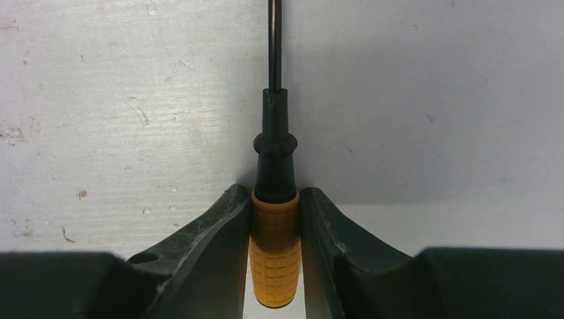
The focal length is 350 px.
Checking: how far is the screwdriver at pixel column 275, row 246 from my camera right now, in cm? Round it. 14
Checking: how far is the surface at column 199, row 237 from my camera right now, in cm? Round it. 9
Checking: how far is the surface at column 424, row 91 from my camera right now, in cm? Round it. 13
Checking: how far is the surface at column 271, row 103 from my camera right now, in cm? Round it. 12
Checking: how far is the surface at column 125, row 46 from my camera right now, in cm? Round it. 12
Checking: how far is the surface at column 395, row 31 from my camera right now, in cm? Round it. 12
